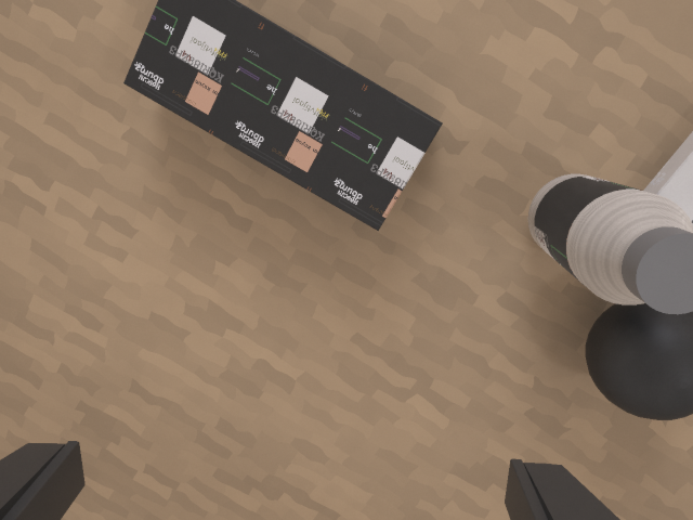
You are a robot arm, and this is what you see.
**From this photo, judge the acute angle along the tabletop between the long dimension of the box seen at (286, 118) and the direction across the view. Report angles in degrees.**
30

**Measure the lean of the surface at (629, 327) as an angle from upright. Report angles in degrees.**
26

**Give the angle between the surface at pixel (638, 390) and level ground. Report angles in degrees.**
36

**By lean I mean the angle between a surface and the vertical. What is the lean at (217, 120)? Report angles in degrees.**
90

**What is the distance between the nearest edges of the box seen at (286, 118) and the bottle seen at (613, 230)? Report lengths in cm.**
7.0

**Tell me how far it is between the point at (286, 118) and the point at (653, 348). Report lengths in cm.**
21.4

